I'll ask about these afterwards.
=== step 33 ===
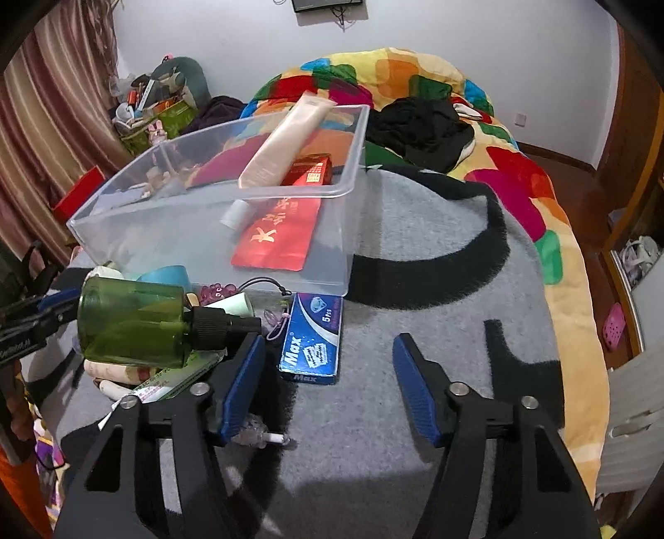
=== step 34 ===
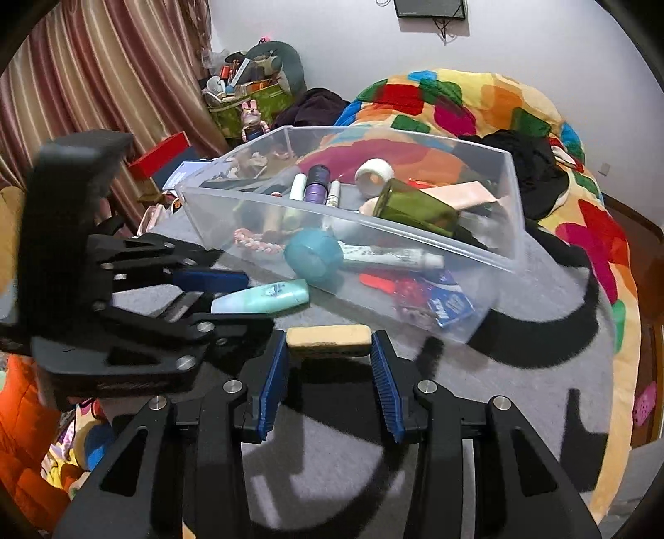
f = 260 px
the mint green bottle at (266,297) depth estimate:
16.7 centimeters
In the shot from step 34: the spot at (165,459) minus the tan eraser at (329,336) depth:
-6.8 centimeters
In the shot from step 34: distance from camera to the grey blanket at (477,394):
11.5 centimeters
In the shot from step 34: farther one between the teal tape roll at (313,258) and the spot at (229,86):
The spot at (229,86)
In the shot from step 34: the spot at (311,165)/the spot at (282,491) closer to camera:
The spot at (282,491)
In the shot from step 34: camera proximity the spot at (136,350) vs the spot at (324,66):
The spot at (136,350)
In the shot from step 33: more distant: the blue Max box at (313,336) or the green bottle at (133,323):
The blue Max box
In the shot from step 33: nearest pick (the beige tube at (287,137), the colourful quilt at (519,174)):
The beige tube
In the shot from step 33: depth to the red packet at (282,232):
11.8 centimeters
